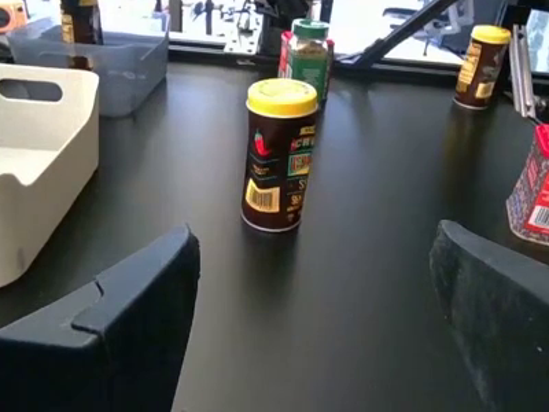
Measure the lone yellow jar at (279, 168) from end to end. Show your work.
Real span ≈ 12.2 cm
Edges: (277, 231), (283, 79)
Span in the image = √((283 − 277)² + (231 − 79)²) = 152 px
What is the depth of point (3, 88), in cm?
42.5
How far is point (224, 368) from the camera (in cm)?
26.3
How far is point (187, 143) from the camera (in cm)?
49.7
